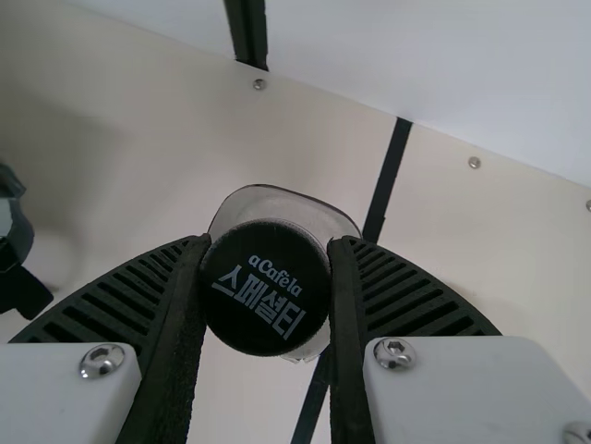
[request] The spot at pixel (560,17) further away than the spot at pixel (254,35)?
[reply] No.
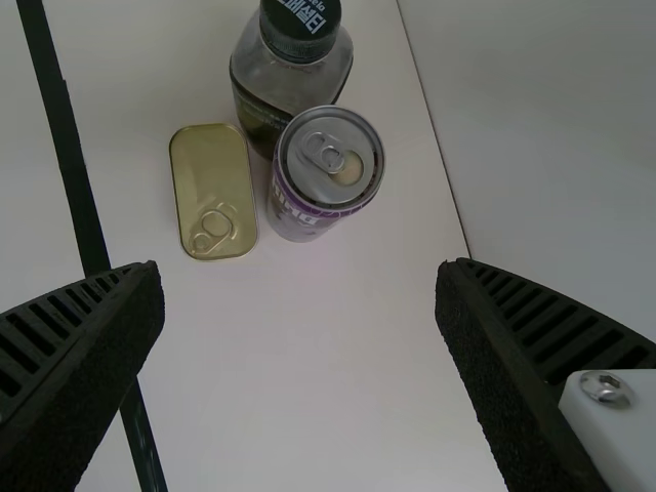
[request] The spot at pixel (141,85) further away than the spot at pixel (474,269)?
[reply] Yes.
